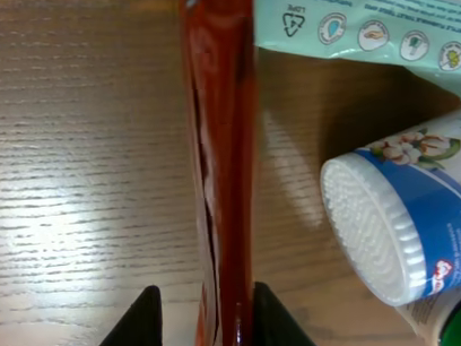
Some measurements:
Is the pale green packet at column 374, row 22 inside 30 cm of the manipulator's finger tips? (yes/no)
Yes
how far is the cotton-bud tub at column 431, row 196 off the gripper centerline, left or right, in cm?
Right: 9.1 cm
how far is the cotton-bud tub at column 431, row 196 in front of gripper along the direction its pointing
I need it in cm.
5.8 cm
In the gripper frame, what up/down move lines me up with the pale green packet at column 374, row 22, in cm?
Up: 6.9 cm
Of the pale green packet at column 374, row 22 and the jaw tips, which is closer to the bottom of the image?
The jaw tips
